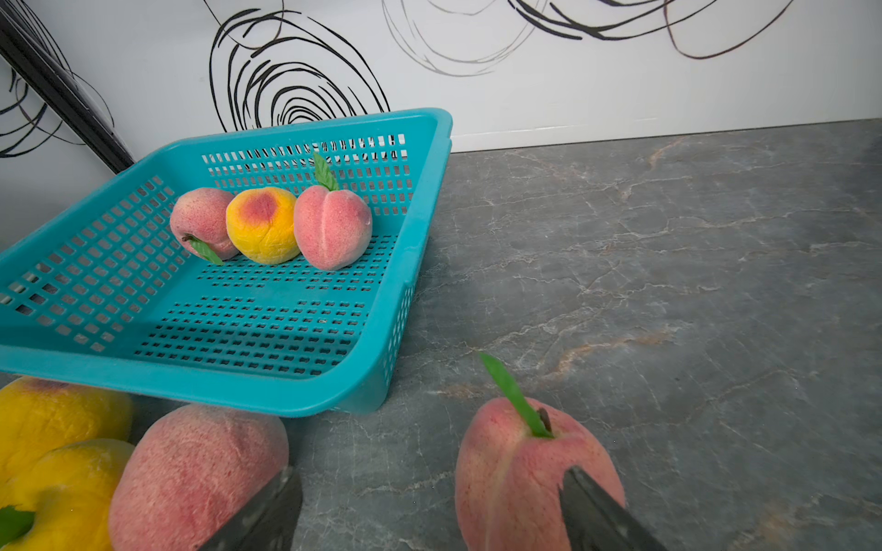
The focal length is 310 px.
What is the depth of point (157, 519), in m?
0.14
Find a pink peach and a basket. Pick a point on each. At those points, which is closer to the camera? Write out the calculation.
Pink peach: pixel (332, 215), depth ≈ 27.3 cm
Basket: pixel (121, 314), depth ≈ 30.3 cm
Compare the depths: 27.3 < 30.3
Closer to the camera: pink peach
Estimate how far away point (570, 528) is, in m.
0.09
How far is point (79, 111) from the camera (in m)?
0.56
